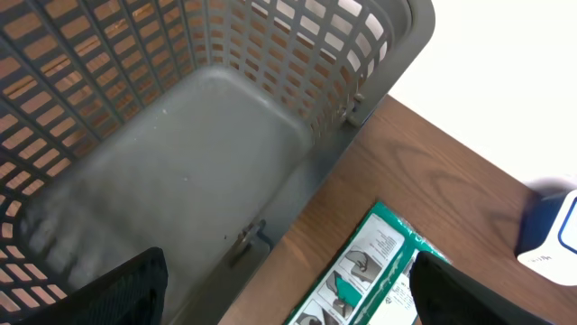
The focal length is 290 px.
Input: How far would the fingers have to move in a straight line to touch the grey basket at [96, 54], in mm?
Output: approx 337 millimetres
Input: How far must I translate sideways so my jaws align with the green pack, in mm?
Output: 92 millimetres right to line up with the green pack.
Input: What forward distance along the gripper's pointing direction separates the fingertips from the green pack, in mm?
Output: Approximately 204 millimetres.
